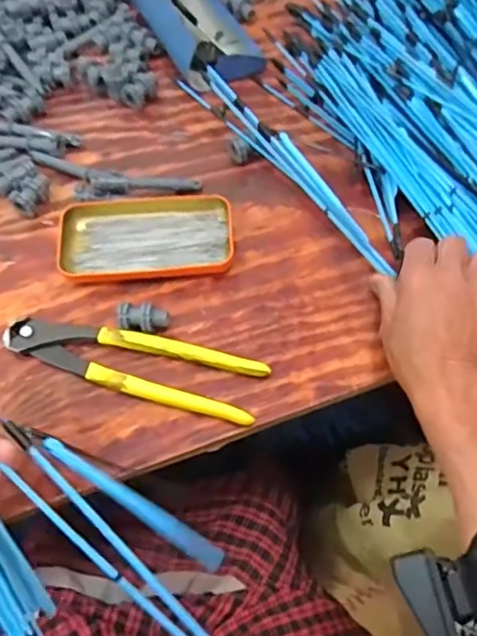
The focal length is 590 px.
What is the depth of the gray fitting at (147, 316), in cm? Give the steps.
Endpoints: (116, 313), (170, 321)
True size ≈ 4.4 cm
Apparent size = sqrt((170 - 116)^2 + (321 - 313)^2) = 55 px
Distance = focal length * true size / apparent size = 590 * 4.4 / 55 = 47.2 cm
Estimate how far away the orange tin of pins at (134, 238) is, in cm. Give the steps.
Endpoints: (58, 243), (233, 234)
True size ≈ 15.1 cm
Apparent size = sqrt((233 - 58)^2 + (243 - 234)^2) = 175 px
Distance = focal length * true size / apparent size = 590 * 15.1 / 175 = 50.9 cm
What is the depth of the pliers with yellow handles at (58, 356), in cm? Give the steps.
Endpoints: (4, 346), (251, 414)
True size ≈ 19.9 cm
Apparent size = sqrt((251 - 4)^2 + (414 - 346)^2) = 256 px
Distance = focal length * true size / apparent size = 590 * 19.9 / 256 = 45.9 cm
